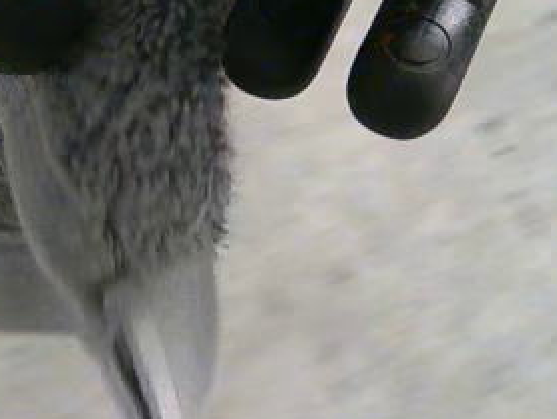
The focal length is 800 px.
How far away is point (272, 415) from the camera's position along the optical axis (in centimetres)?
56.6

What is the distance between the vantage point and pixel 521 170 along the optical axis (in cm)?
67.6

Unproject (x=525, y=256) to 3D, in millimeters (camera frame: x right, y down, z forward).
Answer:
(190, 35, 661)

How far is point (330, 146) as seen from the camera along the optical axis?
2.034 ft

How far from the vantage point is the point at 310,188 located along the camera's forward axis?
0.608 metres

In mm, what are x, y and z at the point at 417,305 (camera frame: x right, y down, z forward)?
(100, 69, 621)

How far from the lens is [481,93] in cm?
67.9

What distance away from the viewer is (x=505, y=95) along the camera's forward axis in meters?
0.685

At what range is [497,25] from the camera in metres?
0.701

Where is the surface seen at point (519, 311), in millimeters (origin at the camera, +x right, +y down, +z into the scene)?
(181, 75, 650)

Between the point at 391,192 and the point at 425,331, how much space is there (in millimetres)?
105

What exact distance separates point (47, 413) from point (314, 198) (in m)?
0.244

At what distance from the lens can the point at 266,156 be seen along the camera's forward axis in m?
0.599

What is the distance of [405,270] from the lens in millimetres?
623
